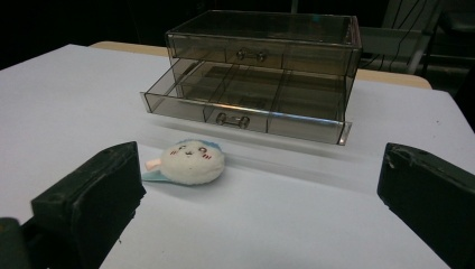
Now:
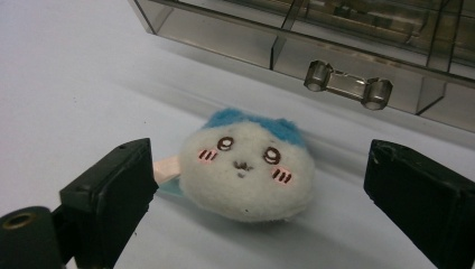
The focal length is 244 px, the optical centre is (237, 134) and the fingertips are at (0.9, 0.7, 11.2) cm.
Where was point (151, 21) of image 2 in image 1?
[151, 106]
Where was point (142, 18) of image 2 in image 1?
[146, 105]
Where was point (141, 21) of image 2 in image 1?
[145, 107]
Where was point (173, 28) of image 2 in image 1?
[161, 108]
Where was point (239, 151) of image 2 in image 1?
[188, 148]
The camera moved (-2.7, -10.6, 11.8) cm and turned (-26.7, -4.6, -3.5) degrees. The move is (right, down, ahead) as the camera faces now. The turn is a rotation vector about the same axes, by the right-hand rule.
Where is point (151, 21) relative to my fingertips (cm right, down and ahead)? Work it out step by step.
In image 1: (151, 106)
Lens distortion: small
Without the rotation = (151, 106) rotated by (26.7, 4.6, 3.5) degrees = (165, -29)
Disparity in y = -29 - 21 = -50 px
Pixels from centre = -29 - 134 = -163 px
Depth = (focal length * move down - pixels from centre * move ahead) / disparity = (244 * (-10.6) - (-163) * 11.8) / (-50) = (-2586.4 - (-1923.4)) / (-50) = -663 / (-50) = 13.3 cm
Right of the camera = (x - centre x) * depth / focal length = (151 - 237) * 13.3 / 244 = -4.7 cm
Down from the camera = (y - centre y) * depth / focal length = (21 - 134) * 13.3 / 244 = -6.2 cm
From the fingertips = (right, down, depth) - fingertips = (-4.7, -6.2, 13.3) - (0.9, 0.7, 11.2) = (-5.6, -6.9, 2.1) cm
Would closing now pinch that exact spot? no
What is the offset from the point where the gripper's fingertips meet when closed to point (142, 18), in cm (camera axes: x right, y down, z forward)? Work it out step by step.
In image 1: (146, 105)
Lens distortion: small
Without the rotation = (146, 105) rotated by (26.7, 4.6, 3.5) degrees = (159, -31)
Disparity in y = -31 - 18 = -49 px
Pixels from centre = -31 - 134 = -165 px
Depth = (focal length * move down - pixels from centre * move ahead) / disparity = (244 * (-10.6) - (-165) * 11.8) / (-49) = (-2586.4 - (-1947)) / (-49) = -639.4 / (-49) = 13.0 cm
Right of the camera = (x - centre x) * depth / focal length = (142 - 237) * 13.0 / 244 = -5.1 cm
Down from the camera = (y - centre y) * depth / focal length = (18 - 134) * 13.0 / 244 = -6.2 cm
From the fingertips = (right, down, depth) - fingertips = (-5.1, -6.2, 13.0) - (0.9, 0.7, 11.2) = (-6.0, -6.9, 1.8) cm
Would closing now pinch that exact spot? no
